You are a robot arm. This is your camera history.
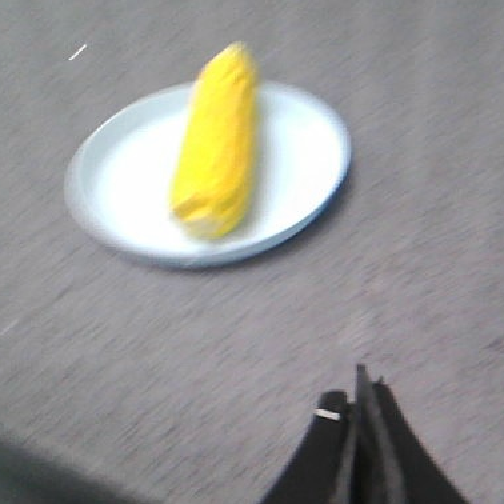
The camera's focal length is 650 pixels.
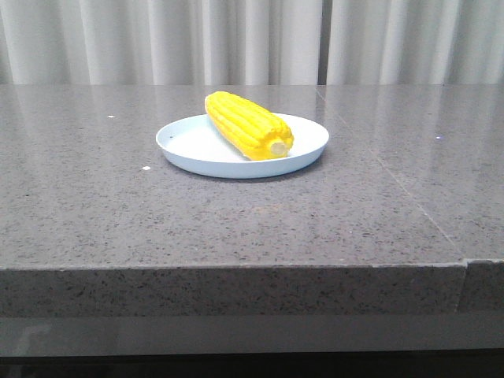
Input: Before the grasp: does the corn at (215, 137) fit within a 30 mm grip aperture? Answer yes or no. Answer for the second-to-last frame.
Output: no
